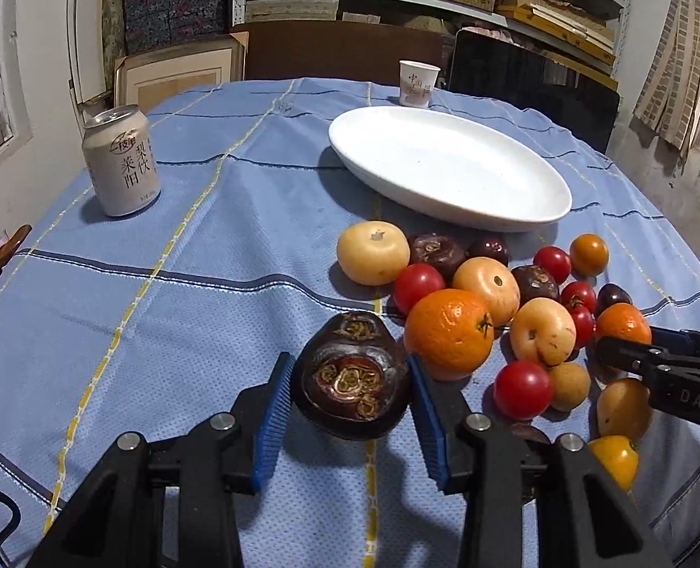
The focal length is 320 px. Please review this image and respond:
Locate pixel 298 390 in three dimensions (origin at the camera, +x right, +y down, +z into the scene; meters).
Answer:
(-0.018, 0.036, 0.105)

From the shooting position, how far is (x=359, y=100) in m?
0.49

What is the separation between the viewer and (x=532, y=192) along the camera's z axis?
298 millimetres

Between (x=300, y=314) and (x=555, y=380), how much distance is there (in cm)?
14.1

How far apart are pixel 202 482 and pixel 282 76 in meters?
1.41

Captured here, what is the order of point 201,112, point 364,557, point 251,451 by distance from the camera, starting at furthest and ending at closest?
point 201,112
point 364,557
point 251,451

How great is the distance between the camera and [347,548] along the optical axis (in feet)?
0.31

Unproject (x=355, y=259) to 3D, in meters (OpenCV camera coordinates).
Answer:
(0.003, -0.014, 0.180)

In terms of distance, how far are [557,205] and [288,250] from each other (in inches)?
9.85

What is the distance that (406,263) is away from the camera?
18.8cm

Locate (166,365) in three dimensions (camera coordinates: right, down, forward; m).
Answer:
(-0.097, 0.043, 0.146)

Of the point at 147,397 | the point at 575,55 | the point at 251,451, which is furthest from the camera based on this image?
the point at 575,55

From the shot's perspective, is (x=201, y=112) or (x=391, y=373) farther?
(x=201, y=112)

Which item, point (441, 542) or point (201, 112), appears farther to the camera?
point (201, 112)

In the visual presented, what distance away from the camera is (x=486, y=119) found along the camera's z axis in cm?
52.0

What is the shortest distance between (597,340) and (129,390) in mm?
280

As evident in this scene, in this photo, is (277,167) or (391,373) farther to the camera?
(277,167)

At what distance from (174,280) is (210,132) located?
0.27 metres

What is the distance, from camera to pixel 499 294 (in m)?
0.17

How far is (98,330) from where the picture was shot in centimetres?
15.3

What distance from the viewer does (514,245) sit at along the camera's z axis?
0.807 ft

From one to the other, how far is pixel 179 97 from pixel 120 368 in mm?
585

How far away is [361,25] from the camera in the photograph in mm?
1003
